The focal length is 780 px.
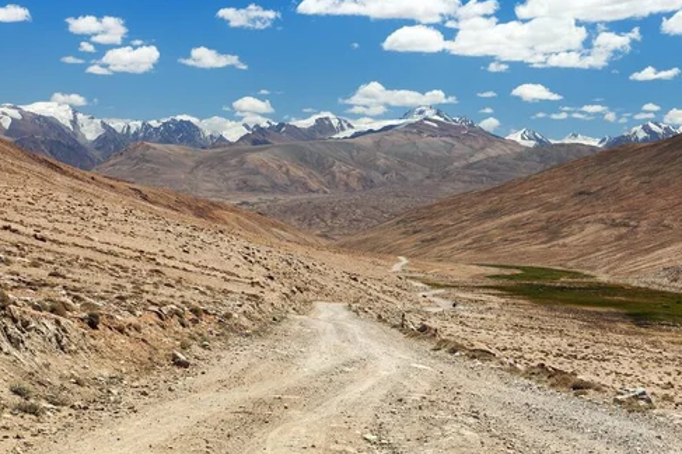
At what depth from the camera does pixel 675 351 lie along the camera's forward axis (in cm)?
5451

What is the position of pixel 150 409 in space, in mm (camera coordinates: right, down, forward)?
(-5336, 5128, 22317)

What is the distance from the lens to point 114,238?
209 feet

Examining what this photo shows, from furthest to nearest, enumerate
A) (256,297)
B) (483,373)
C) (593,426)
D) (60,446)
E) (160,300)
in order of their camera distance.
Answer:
1. (256,297)
2. (160,300)
3. (483,373)
4. (593,426)
5. (60,446)

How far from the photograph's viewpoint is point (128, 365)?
2744cm

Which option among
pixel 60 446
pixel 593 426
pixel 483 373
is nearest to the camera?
pixel 60 446

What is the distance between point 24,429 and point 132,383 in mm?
6368

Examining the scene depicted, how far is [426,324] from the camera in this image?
171 feet

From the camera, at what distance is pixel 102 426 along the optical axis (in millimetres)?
20280

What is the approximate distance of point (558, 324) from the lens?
68602 millimetres

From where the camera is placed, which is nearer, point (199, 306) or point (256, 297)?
point (199, 306)

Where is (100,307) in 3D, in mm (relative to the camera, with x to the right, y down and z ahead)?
(-9671, 3234, 31975)

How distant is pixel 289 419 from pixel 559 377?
1377 cm

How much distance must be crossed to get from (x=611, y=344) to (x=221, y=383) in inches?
1423

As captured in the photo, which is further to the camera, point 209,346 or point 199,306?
point 199,306

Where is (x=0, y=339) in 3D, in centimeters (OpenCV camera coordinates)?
(-1019, 338, 2397)

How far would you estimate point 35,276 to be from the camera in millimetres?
38457

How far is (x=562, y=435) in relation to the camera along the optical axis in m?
21.6

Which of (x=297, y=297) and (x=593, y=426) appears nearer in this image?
(x=593, y=426)

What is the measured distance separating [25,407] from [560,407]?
53.7ft

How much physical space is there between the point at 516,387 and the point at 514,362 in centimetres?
611

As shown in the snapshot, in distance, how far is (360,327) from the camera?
48639 mm

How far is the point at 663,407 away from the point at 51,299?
73.4 feet
